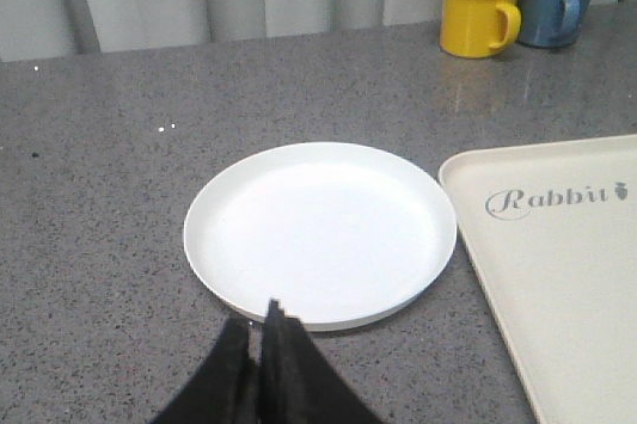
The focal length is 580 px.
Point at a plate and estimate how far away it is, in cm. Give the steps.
Location: (338, 231)
Endpoints: (183, 236), (455, 236)
Size in the image = 455 - 183 = 272 px
Physical size ≈ 18.1 cm
Distance = focal length · physical size / size in the image = 580 · 18.1 / 272 = 38.6 cm
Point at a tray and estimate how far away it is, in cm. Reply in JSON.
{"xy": [553, 215], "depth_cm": 40.4}
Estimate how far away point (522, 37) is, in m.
0.606
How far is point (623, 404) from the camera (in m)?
0.297
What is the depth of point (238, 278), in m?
0.392
